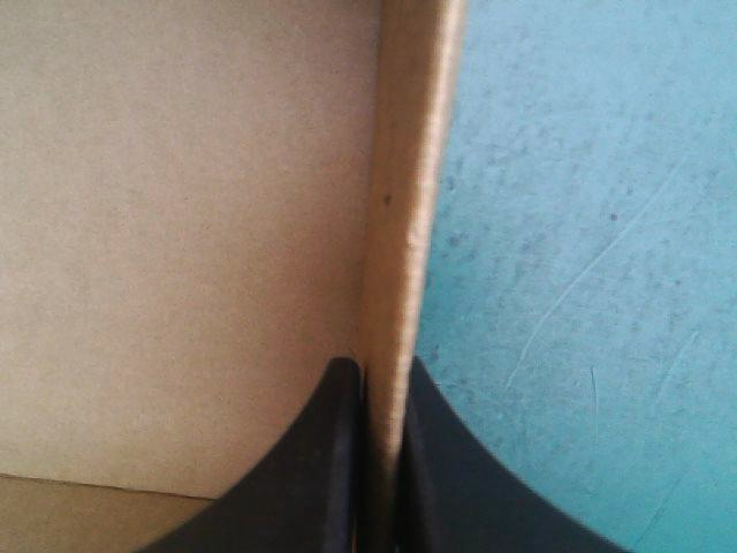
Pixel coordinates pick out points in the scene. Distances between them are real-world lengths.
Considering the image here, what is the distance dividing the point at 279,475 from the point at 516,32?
5.90 inches

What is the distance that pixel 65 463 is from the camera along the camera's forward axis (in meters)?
0.188

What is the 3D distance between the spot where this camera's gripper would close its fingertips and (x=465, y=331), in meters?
0.077

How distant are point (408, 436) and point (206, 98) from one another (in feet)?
0.401

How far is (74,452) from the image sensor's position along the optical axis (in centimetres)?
18.7

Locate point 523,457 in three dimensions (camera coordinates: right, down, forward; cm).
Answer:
(5.4, 7.2, 19.9)

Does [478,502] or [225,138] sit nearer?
[478,502]

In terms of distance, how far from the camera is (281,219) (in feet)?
0.577

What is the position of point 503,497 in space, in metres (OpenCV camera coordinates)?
(0.017, 0.031, 0.071)

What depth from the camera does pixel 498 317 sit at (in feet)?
0.628

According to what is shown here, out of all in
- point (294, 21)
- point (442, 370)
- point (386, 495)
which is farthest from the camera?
point (442, 370)

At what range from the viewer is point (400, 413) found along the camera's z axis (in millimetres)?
93

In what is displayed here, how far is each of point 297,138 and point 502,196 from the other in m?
0.068

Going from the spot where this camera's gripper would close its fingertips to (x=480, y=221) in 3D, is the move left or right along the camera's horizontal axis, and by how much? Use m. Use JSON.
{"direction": "right", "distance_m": 0.036}

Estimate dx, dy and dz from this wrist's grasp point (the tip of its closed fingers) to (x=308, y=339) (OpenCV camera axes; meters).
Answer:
(-0.020, -0.004, 0.060)

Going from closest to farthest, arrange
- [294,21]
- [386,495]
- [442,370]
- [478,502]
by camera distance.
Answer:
[478,502], [386,495], [294,21], [442,370]

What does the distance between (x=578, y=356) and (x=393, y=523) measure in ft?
0.390

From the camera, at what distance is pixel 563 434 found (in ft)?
0.648

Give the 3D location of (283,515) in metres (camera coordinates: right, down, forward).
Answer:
(-0.010, 0.031, 0.066)

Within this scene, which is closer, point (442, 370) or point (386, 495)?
point (386, 495)

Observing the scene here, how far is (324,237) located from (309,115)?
0.037 m

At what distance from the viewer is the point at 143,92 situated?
0.169m

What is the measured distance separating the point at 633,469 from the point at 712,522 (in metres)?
0.035

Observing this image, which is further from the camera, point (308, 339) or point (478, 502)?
point (308, 339)

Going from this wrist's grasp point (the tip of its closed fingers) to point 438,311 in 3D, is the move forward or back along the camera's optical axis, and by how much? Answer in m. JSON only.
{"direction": "forward", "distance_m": 0.068}

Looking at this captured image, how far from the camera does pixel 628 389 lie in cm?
19.5

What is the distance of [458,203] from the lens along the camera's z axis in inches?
7.31
